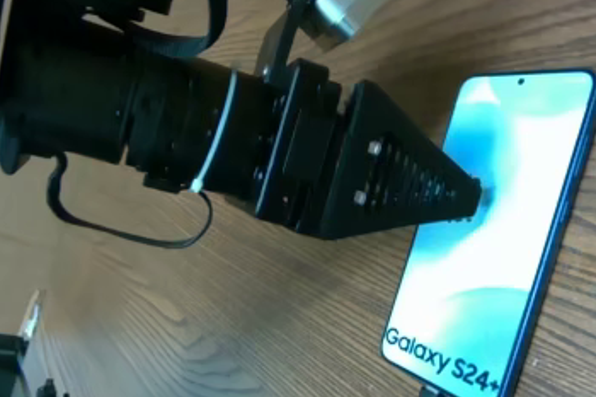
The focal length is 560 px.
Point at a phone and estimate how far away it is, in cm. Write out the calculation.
Position in the image: (523, 125)
Edge pixels: (440, 389), (540, 72)
Size in the image = √((540 − 440)² + (389 − 72)²) = 332 px
Physical size ≈ 15.7 cm
Depth = focal length × physical size ÷ size in the image = 560 × 15.7 ÷ 332 = 26.5 cm
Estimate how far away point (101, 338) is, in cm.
64.9
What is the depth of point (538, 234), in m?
0.24
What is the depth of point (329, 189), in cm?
21.7
